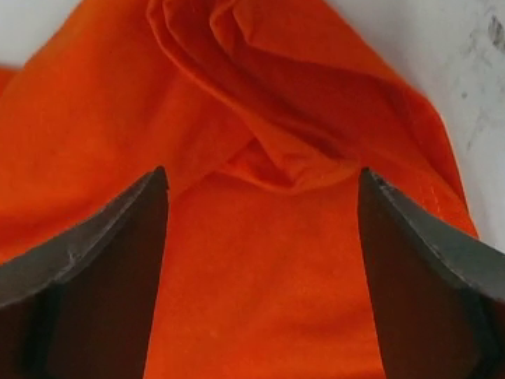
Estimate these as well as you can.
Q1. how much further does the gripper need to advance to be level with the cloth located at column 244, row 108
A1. 5.0 cm

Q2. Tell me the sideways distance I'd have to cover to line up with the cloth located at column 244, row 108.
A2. left: 0.7 cm

